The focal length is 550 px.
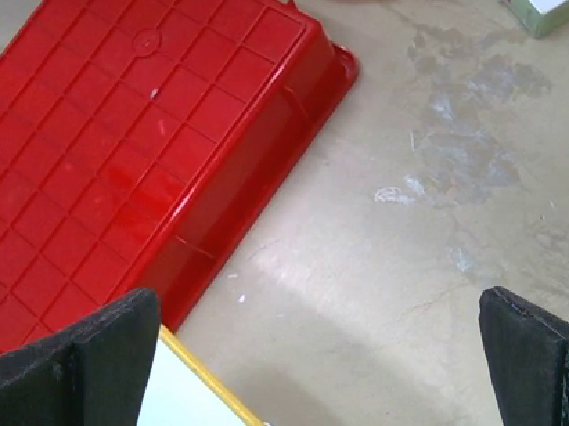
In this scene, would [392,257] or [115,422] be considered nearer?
[115,422]

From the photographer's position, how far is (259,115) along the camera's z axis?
1.408ft

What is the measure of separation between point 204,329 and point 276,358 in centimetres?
7.0

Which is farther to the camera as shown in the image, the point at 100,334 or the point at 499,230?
the point at 499,230

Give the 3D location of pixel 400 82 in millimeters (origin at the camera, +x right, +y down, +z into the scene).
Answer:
(103, -115, 479)

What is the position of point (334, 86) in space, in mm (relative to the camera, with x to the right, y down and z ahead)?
(45, -111, 484)

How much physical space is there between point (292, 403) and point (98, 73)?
32.1cm

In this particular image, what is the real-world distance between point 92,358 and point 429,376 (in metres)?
0.343

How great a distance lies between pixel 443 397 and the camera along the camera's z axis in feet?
1.295

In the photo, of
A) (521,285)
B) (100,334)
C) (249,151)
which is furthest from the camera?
(249,151)

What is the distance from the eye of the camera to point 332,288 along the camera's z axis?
444 millimetres

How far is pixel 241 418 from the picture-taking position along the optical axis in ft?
0.972

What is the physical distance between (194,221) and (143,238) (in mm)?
41

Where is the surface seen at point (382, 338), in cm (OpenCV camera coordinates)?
(7.8, 9.9, 42.0)

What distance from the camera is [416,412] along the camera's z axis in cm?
39.7

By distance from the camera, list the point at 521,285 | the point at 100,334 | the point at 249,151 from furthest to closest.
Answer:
1. the point at 249,151
2. the point at 521,285
3. the point at 100,334

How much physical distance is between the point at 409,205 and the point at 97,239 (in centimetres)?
25.1

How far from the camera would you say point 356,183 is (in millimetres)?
465

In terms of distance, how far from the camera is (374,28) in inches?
19.75

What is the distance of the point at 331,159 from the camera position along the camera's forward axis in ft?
1.567

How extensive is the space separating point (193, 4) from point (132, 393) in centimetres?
40.7

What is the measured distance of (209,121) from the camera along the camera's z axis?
0.434m

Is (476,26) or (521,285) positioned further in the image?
(476,26)
